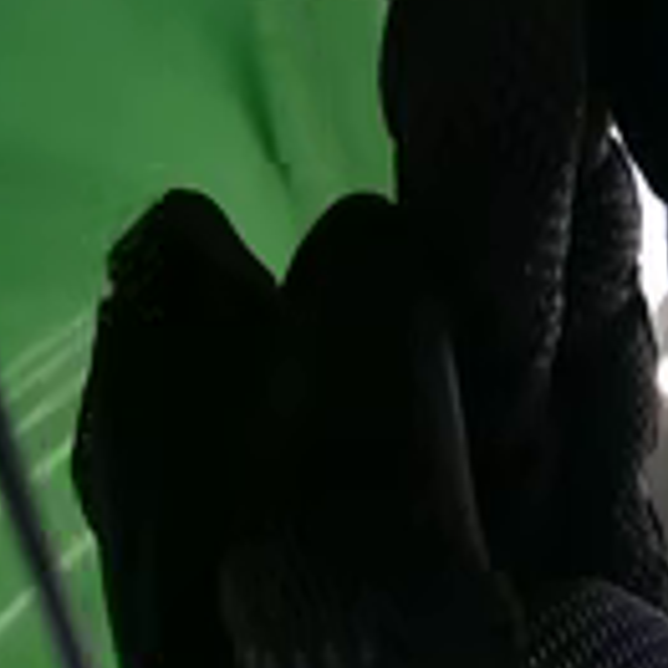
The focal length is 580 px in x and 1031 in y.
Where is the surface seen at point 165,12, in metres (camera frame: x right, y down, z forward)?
(-0.345, -0.377, 1.220)

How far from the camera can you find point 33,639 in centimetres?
117.5

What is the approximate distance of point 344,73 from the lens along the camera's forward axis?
1419 millimetres

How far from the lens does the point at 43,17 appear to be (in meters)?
1.104

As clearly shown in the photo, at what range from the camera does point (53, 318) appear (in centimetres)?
113.9

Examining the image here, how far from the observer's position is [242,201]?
52.17 inches

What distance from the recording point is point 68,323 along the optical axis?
1153 millimetres

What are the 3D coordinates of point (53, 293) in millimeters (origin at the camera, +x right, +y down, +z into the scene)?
(-510, -46, 1136)

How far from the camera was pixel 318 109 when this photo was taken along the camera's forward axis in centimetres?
139.2

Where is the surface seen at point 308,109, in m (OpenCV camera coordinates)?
(-0.058, -0.303, 1.380)

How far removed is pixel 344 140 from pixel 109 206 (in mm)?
537

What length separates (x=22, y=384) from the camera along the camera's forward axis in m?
1.121

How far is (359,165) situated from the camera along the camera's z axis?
1.453 m

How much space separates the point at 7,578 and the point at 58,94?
504 millimetres
